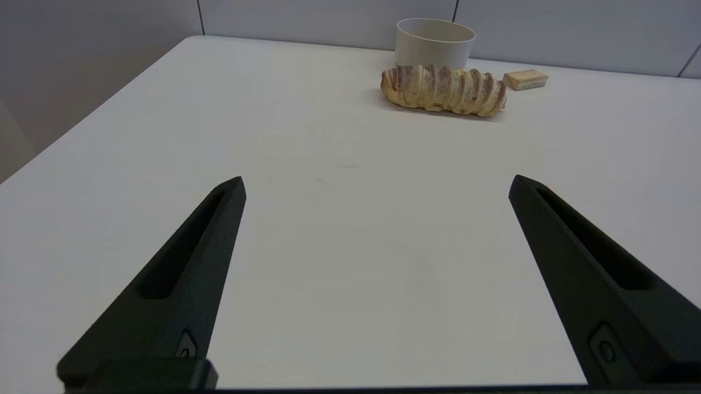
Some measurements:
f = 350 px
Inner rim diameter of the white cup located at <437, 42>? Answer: Approx. 0.102 m.
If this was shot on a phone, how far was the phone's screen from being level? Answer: Approx. 49°.
